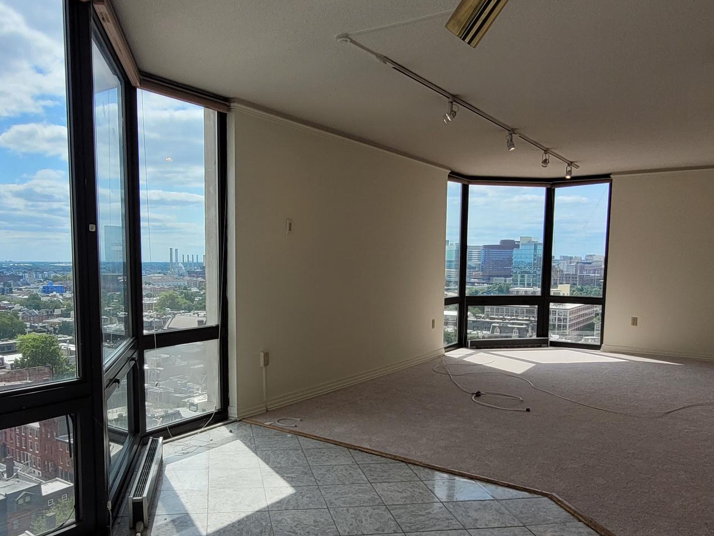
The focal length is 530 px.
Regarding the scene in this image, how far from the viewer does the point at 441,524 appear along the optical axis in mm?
2654

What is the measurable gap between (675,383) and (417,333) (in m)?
2.78

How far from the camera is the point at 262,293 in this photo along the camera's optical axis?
4377 millimetres

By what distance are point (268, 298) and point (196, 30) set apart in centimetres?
217

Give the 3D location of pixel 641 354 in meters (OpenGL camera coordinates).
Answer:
(3.88, -1.23, -7.71)

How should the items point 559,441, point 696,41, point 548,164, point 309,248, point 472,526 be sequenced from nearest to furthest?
point 472,526 → point 696,41 → point 559,441 → point 309,248 → point 548,164

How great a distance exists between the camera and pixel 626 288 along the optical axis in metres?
7.82

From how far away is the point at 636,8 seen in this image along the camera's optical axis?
9.03 feet

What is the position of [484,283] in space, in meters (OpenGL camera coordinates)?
(1.88, -0.27, -8.30)

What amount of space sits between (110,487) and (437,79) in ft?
10.5

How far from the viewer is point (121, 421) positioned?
3157mm

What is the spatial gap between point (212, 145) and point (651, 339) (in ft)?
21.4

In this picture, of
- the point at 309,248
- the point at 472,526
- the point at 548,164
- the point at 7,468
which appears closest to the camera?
the point at 7,468

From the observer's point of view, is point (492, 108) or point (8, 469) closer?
point (8, 469)

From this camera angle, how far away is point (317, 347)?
16.5 feet

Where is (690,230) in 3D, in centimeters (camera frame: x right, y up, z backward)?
(424, 43, -740)

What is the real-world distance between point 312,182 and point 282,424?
217 centimetres

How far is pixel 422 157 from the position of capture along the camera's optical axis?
257 inches

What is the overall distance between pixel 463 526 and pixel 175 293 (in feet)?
8.14

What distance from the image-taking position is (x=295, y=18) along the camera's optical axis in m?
2.78

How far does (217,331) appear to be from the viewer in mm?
4167

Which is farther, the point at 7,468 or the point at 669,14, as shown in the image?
the point at 669,14

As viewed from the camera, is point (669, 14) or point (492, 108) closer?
point (669, 14)
